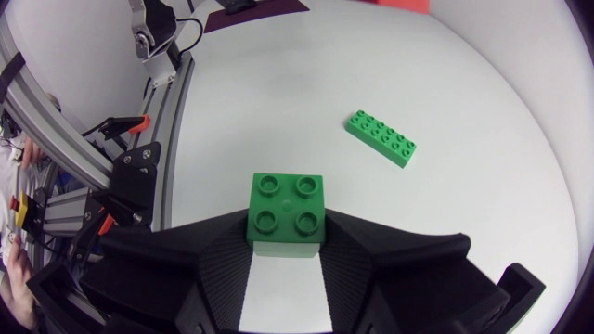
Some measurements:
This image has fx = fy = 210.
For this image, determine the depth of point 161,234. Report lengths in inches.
1.7
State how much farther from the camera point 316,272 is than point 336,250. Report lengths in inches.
5.0
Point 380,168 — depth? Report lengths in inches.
9.8
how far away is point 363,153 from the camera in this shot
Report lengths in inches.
10.4
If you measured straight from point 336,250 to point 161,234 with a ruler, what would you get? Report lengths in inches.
2.1
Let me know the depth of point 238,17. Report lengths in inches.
23.4
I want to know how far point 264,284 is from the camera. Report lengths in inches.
7.4
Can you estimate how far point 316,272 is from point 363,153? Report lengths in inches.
6.2
